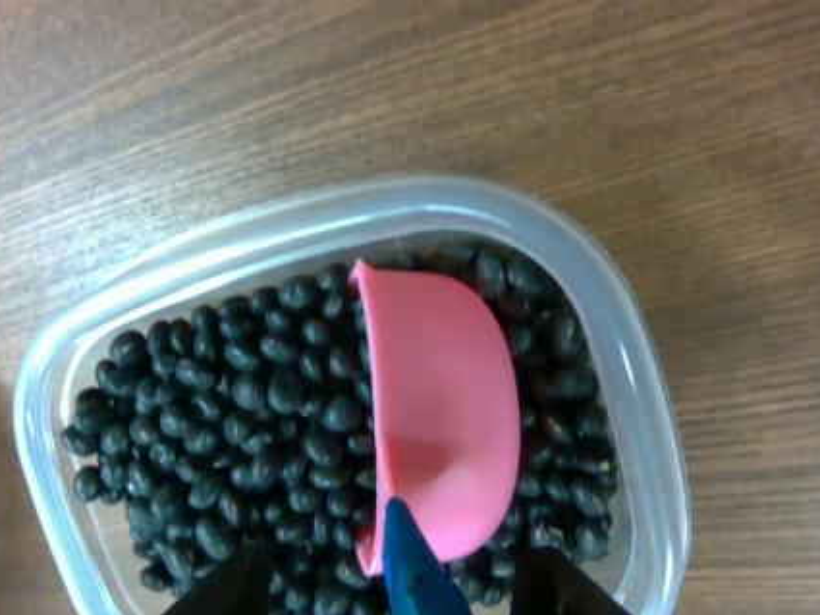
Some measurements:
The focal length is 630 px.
* **range to the pink scoop seen at (446,417) from gripper tips:** 42 mm
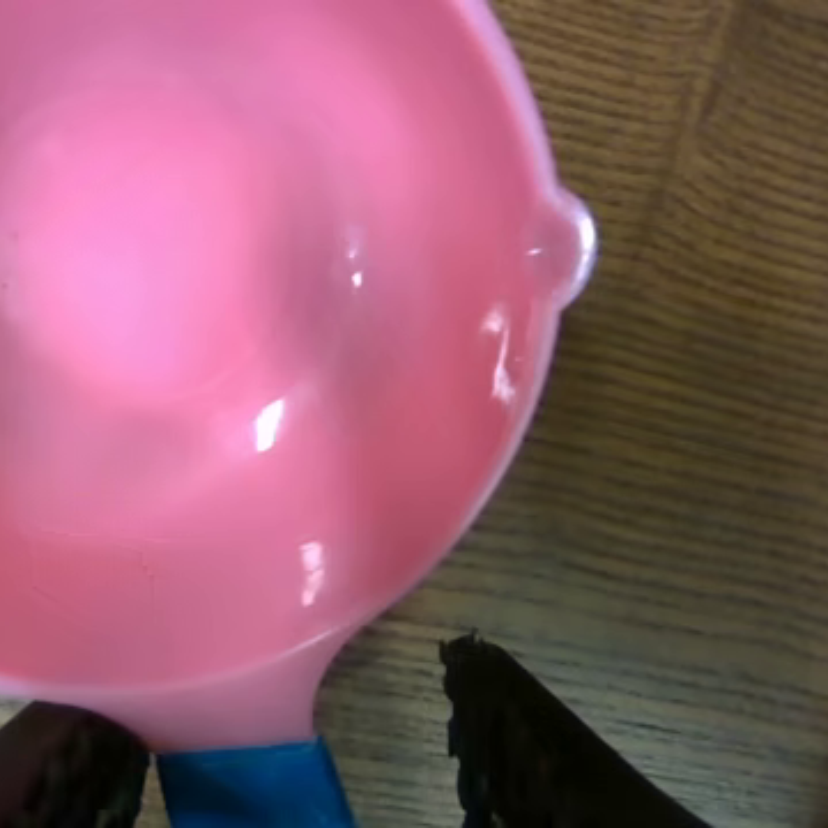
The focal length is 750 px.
* **range to the pink scoop seen at (60,323) from gripper tips:** 54 mm
